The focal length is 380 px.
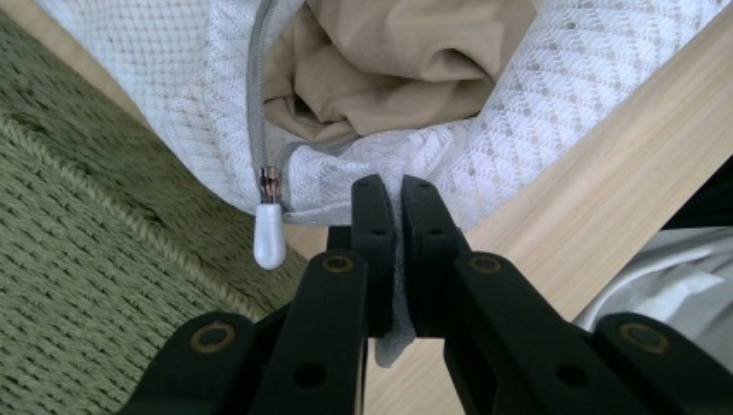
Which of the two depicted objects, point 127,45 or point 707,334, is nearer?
point 127,45

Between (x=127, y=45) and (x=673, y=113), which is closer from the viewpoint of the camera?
(x=127, y=45)

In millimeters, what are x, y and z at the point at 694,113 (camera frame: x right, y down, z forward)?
(225, -65, 255)

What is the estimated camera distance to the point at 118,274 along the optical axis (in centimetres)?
25.1

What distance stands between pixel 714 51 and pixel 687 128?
0.173 feet

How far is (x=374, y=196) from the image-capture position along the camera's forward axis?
0.103m

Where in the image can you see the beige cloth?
(389, 52)

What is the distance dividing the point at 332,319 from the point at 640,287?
330 millimetres

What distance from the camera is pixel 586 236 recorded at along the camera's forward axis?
10.34 inches

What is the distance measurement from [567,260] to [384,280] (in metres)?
0.227

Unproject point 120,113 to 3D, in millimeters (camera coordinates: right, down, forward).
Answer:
(-156, -60, 236)

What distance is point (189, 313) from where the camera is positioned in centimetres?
25.5

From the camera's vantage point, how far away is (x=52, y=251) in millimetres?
248

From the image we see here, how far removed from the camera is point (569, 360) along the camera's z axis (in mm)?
52

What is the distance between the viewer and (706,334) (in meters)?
0.275

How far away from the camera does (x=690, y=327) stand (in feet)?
0.915

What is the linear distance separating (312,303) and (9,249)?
0.292m
